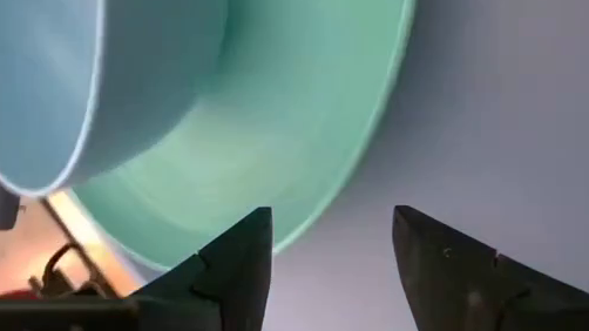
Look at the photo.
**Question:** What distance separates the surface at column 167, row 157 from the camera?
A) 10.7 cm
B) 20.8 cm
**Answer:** B)

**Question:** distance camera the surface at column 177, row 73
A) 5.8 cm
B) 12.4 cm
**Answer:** B)

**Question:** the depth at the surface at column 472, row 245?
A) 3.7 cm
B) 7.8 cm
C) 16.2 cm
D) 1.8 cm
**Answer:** B)

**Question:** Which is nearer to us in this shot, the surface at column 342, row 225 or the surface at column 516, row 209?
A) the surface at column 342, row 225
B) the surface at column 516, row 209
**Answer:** B)

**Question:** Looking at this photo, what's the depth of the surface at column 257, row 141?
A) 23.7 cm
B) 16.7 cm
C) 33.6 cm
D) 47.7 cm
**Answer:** B)

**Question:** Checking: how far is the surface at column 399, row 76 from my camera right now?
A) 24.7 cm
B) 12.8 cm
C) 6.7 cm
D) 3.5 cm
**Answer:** B)

